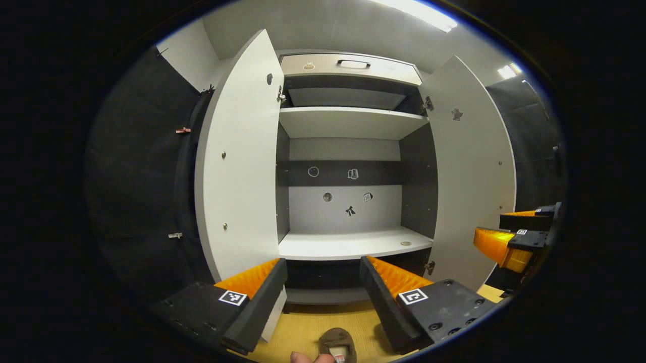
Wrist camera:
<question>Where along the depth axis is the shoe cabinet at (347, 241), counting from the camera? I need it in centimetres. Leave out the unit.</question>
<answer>48.0</answer>
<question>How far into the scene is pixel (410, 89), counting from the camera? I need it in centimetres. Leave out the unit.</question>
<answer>43.8</answer>
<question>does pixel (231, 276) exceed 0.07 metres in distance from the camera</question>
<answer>Yes</answer>
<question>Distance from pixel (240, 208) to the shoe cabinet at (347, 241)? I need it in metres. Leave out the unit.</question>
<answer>0.375</answer>
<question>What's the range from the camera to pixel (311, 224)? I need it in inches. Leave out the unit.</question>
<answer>26.0</answer>
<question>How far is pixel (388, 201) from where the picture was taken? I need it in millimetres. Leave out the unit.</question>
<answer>669</answer>
